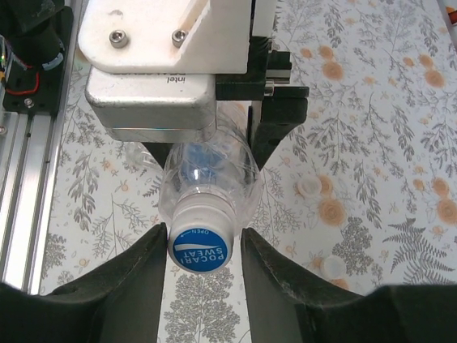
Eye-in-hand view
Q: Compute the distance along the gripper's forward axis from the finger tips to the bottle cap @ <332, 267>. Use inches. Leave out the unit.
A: 4.7
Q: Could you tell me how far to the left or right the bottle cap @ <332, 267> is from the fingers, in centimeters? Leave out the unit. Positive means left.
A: -16.9
